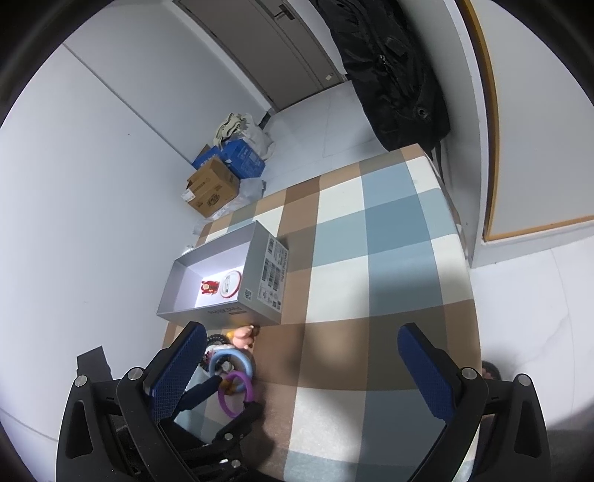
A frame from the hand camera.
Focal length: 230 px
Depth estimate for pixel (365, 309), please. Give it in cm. 18.9 centimeters.
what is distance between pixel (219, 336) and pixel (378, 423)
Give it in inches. My estimate is 8.2 inches.
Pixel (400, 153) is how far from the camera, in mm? It's roughly 262 millimeters from the lens.
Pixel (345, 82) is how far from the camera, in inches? Its depth is about 71.0 inches.
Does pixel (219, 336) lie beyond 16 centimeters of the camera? Yes.
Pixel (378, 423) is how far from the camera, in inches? Maybe 5.1 inches.
